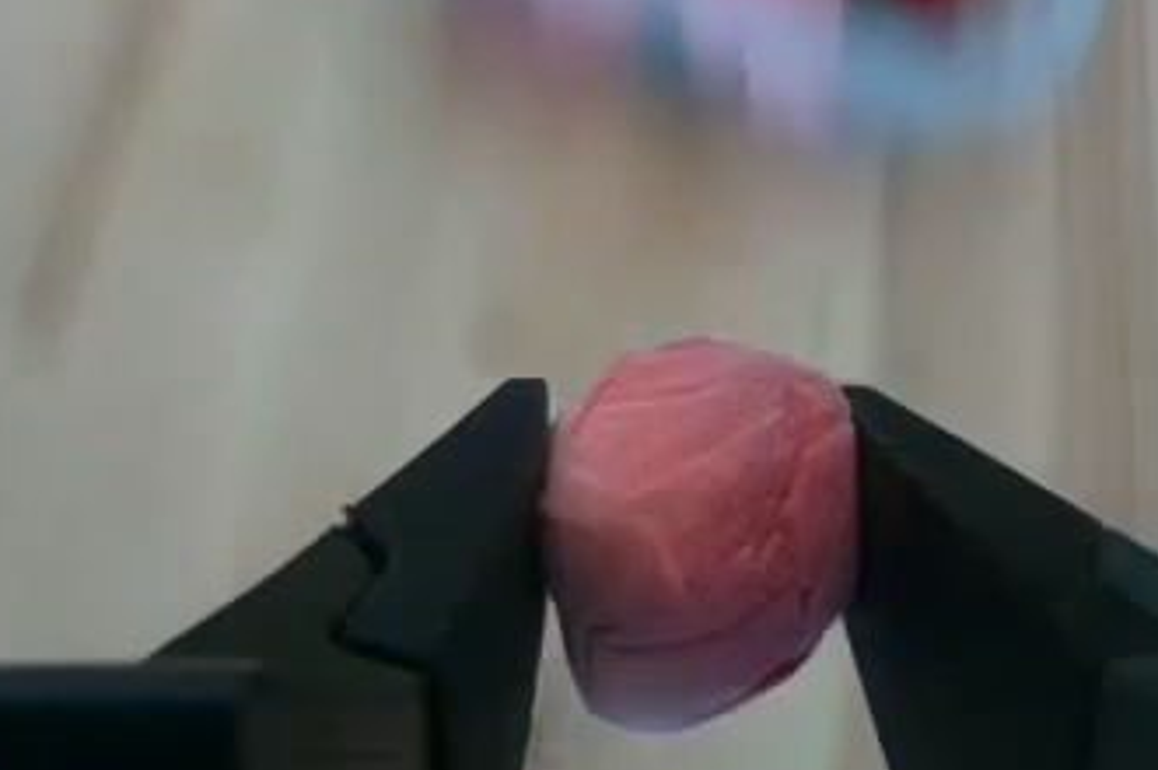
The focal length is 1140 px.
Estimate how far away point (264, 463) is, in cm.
25.9
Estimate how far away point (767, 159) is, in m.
0.31
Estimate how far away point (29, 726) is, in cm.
3.5
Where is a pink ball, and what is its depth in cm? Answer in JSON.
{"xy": [697, 505], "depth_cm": 8.5}
